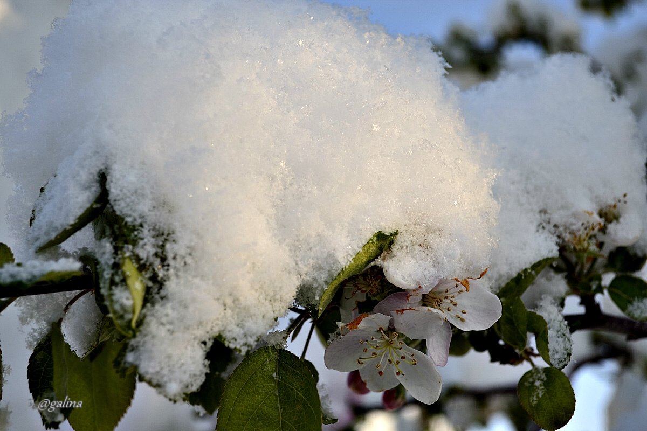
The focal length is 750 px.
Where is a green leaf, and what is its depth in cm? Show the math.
Position in the image: (358, 264)
Edges: (317, 316), (395, 230)
Size in the image = √((395 - 317)² + (316 - 230)²) = 116 px
Real size ≈ 3.5 cm
Depth = focal length · real size / size in the image = 750 · 3.5 / 116 = 22.6 cm
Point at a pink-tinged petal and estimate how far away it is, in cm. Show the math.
Position in the image: (420, 376)
Edges: (403, 346), (434, 402)
Size in the image = √((434 - 403)² + (402 - 346)²) = 64 px
Real size ≈ 2.2 cm
Depth = focal length · real size / size in the image = 750 · 2.2 / 64 = 25.8 cm
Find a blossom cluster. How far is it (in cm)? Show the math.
Position in the image: (405, 330)
Edges: (324, 359), (498, 300)
Size in the image = √((498 - 324)² + (359 - 300)²) = 184 px
Real size ≈ 6.3 cm
Depth = focal length · real size / size in the image = 750 · 6.3 / 184 = 25.7 cm
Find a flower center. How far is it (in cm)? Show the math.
Position in the image: (386, 353)
Edges: (359, 342), (417, 361)
Size in the image = √((417 - 359)² + (361 - 342)²) = 61 px
Real size ≈ 2.1 cm
Depth = focal length · real size / size in the image = 750 · 2.1 / 61 = 25.8 cm
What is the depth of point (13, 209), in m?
0.26
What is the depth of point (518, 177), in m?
0.30
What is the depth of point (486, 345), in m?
0.31
